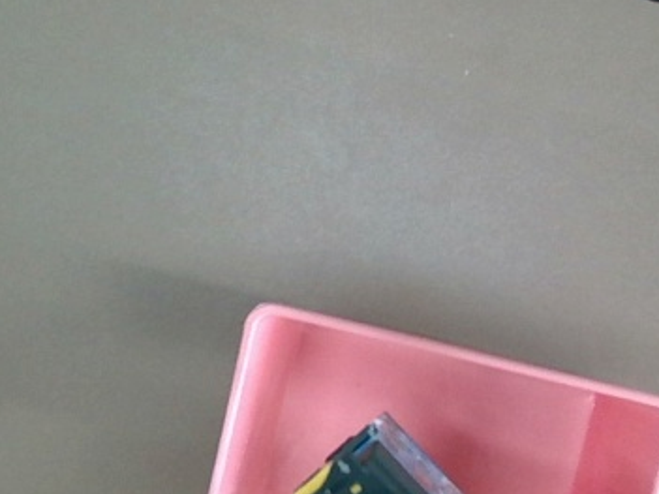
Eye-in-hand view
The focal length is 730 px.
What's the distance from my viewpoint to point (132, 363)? 312 millimetres
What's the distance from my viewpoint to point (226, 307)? 307 millimetres
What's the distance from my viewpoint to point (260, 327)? 234 millimetres
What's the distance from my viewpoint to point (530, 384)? 294 millimetres
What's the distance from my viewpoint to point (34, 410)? 316 millimetres
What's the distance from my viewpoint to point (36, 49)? 314 millimetres
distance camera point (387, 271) 300 millimetres
